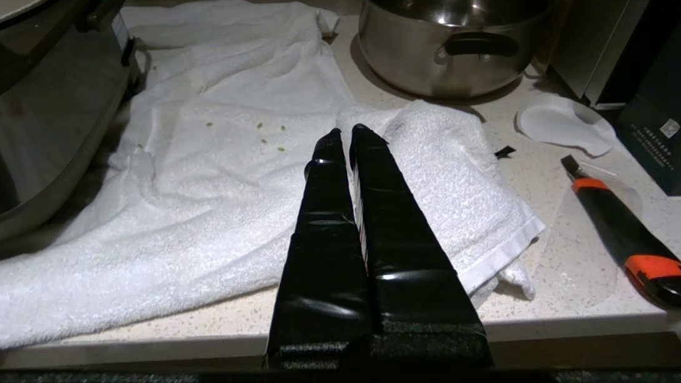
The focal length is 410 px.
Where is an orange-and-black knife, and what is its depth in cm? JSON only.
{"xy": [632, 236], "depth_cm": 35.9}
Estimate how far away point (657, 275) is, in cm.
32.6
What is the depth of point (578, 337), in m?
0.333
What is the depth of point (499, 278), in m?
0.325
